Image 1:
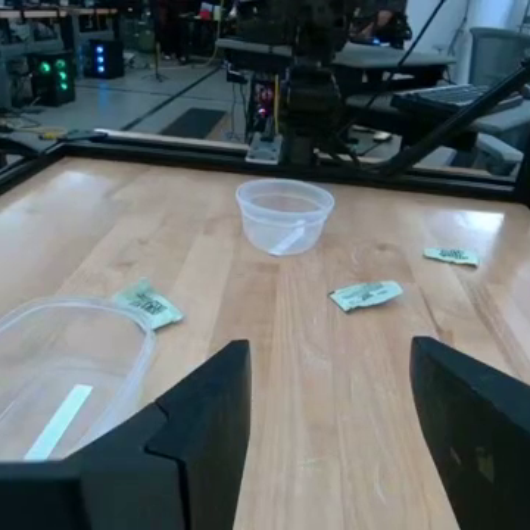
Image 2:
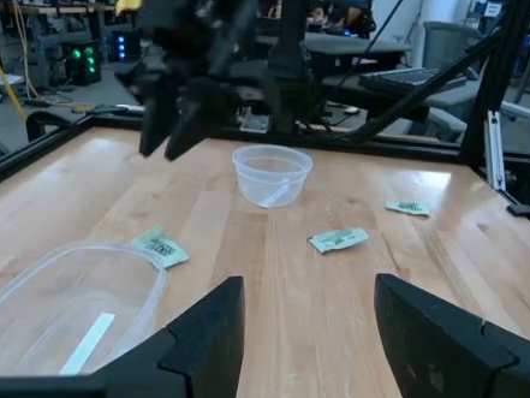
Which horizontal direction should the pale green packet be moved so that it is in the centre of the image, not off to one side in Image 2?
right
